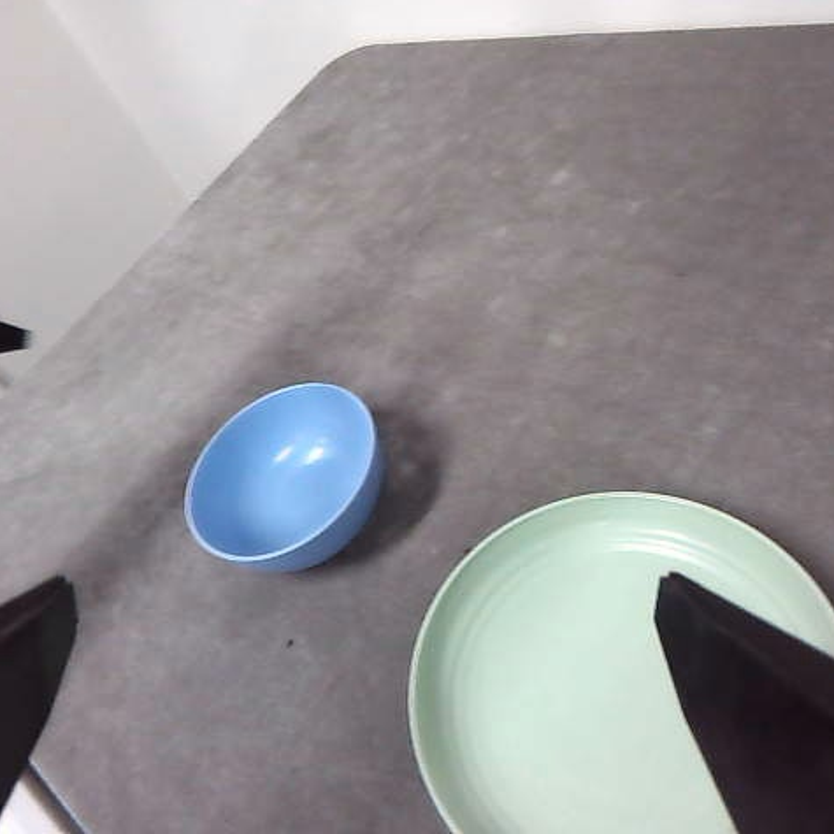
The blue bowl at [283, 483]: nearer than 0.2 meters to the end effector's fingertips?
no
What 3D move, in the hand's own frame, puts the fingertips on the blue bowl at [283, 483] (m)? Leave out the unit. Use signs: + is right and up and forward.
(-0.057, -0.176, 0.392)
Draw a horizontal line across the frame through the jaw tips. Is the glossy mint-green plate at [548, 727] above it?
no
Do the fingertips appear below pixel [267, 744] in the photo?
no
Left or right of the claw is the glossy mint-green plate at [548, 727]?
right
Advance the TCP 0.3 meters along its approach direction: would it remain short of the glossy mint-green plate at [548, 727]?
no
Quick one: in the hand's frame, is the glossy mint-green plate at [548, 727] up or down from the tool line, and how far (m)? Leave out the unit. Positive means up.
-0.211
